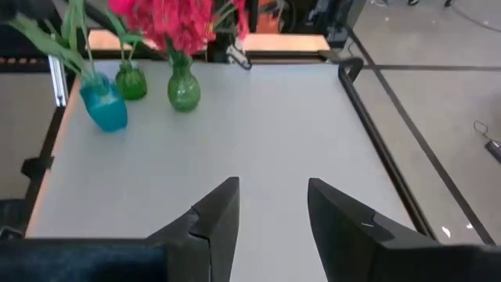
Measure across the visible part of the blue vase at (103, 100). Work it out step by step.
Physical span: about 6.6 cm
Endpoints: (86, 109), (119, 93)
Span in pixels = sqrt((119 - 86)^2 + (109 - 93)^2) = 37 px
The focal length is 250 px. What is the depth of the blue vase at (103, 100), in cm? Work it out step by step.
Depth = focal length * physical span / span in pixels = 250 * 6.6 / 37 = 44.6 cm
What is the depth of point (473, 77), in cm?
243.0
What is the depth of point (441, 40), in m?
2.745
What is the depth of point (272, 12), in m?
1.782
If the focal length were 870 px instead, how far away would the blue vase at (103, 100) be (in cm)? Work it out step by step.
Depth = focal length * physical span / span in pixels = 870 * 6.6 / 37 = 155.2 cm
